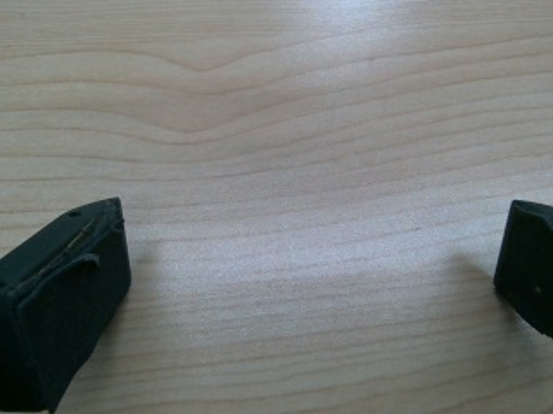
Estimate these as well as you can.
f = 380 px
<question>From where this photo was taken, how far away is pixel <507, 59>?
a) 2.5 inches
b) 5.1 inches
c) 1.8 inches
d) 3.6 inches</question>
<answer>b</answer>
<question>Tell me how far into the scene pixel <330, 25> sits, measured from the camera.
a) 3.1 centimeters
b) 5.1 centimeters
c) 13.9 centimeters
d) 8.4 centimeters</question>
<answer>c</answer>
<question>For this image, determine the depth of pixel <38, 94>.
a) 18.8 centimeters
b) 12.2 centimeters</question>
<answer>b</answer>
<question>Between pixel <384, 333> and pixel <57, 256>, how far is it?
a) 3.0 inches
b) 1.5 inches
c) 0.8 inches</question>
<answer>a</answer>
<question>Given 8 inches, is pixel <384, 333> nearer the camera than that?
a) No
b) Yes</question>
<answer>b</answer>
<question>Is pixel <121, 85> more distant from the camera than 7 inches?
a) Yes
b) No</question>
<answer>b</answer>
